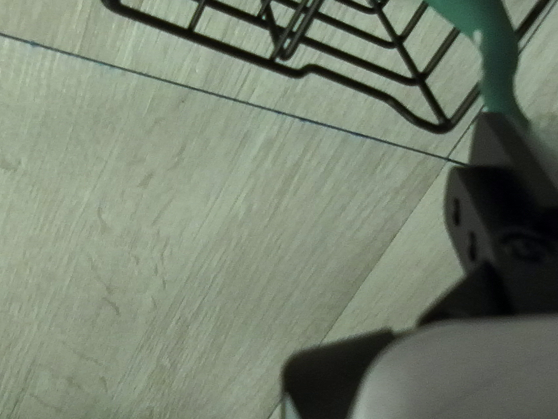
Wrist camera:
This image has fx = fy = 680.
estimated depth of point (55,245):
0.376 meters
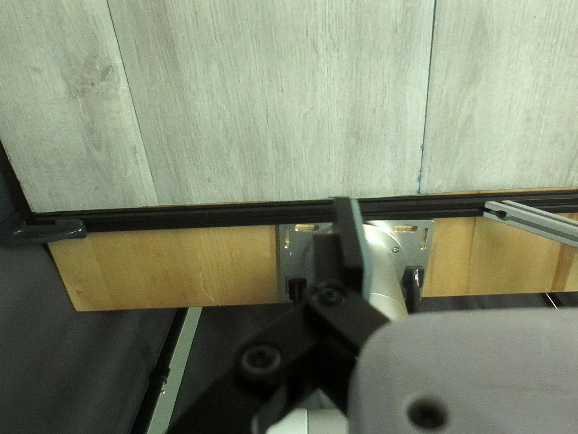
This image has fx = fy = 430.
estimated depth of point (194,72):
0.443 meters
